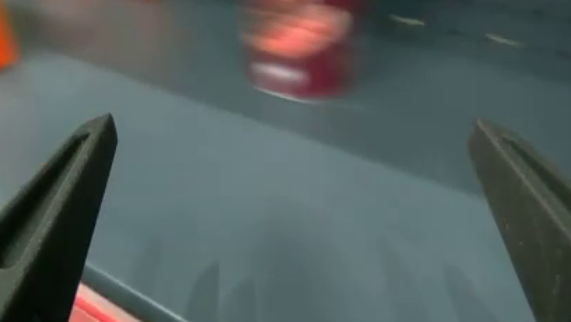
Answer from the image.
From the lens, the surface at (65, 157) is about 0.100m away.
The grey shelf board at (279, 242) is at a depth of 0.227m.
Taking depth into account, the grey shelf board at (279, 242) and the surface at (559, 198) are 0.147m apart.
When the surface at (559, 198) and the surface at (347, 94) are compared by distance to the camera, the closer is the surface at (559, 198).
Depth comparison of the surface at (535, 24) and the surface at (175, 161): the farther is the surface at (535, 24).
